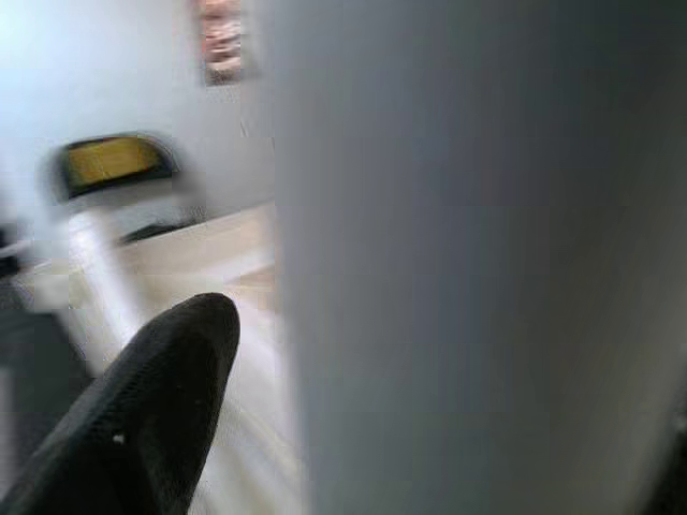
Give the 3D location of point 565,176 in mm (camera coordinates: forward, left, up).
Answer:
(74, -38, 13)

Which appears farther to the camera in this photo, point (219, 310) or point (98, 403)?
point (219, 310)

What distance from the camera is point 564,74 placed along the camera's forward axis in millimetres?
69

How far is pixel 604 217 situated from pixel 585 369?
0.029 metres

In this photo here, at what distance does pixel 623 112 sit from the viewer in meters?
0.069

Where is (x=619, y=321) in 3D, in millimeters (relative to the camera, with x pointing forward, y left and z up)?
(79, -50, -13)

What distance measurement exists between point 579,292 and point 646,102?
1.32 inches

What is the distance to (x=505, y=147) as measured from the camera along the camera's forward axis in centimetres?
7.5

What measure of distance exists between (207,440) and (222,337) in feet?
0.063

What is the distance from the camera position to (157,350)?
0.228ft

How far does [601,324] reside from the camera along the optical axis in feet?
0.271

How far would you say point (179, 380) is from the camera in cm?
7.1

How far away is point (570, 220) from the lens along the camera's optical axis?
77 millimetres

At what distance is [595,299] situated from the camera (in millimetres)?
81
